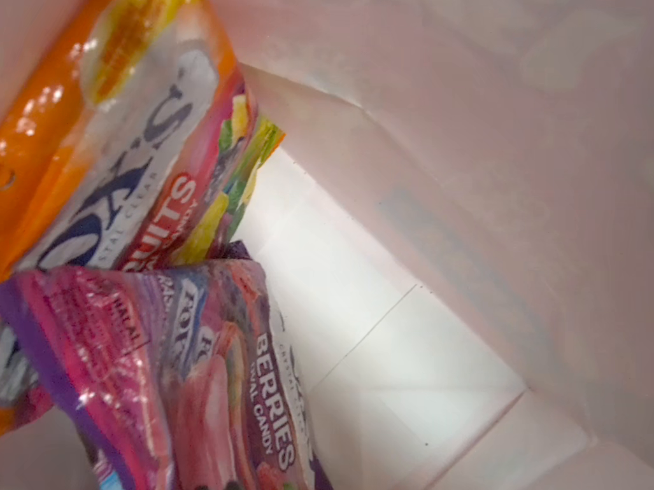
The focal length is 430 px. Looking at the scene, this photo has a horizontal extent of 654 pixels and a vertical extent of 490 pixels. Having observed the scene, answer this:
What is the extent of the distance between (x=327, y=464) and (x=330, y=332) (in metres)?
0.07

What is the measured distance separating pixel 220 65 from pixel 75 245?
0.06 meters

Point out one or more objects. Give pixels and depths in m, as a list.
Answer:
- orange packet (27, 214): 0.085 m

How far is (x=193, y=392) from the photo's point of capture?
0.405ft

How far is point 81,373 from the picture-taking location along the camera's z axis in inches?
3.53

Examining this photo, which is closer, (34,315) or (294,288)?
(34,315)

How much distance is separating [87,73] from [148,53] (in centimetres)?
1.5

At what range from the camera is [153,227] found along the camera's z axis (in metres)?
0.13

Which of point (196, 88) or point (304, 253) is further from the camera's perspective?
point (304, 253)

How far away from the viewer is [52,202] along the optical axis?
3.43 inches

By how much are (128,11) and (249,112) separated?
0.247ft

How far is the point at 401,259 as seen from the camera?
0.781 ft

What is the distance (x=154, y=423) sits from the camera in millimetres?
100

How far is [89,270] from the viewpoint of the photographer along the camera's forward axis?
10.2 cm

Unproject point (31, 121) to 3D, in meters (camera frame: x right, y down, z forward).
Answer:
(-0.061, -0.025, 0.078)

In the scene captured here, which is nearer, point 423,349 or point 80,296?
point 80,296

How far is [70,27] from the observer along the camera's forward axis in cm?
8.0

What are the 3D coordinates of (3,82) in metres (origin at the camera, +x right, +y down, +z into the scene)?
(-0.063, -0.030, 0.072)
